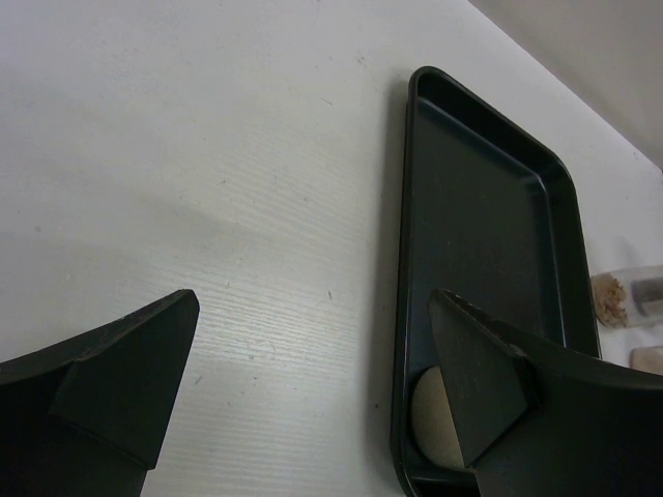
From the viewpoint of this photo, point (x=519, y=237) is 39 centimetres away.
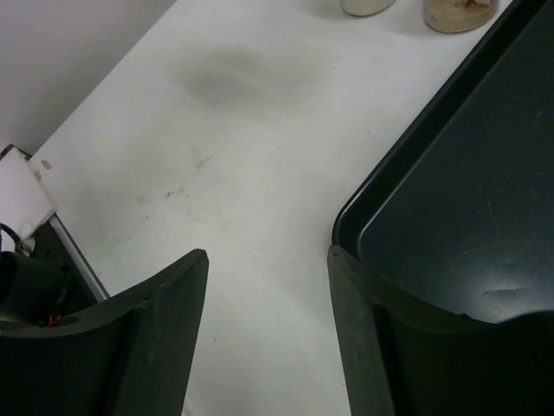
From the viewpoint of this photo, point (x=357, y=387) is 9 centimetres away.
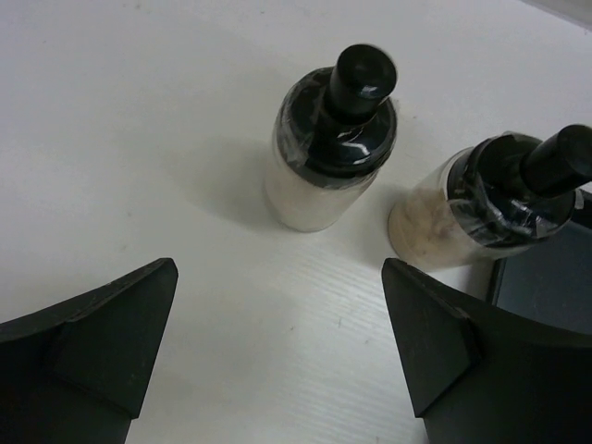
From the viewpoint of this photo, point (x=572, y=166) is 14 centimetres away.
